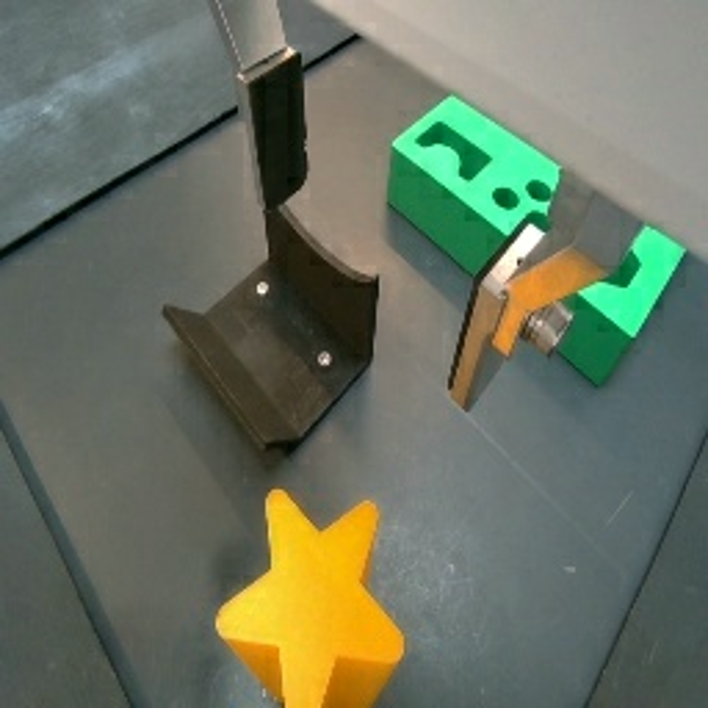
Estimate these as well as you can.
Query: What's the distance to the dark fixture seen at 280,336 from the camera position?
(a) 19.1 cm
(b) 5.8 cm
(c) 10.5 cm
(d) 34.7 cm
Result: (d)
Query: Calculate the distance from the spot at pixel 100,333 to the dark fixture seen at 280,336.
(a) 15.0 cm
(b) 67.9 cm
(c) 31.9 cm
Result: (a)
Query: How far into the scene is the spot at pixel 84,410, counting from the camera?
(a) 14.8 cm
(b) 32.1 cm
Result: (b)
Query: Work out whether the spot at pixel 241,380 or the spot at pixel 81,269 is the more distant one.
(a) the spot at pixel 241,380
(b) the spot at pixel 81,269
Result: (b)
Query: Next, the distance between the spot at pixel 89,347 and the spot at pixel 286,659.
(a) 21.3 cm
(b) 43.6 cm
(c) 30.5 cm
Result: (c)
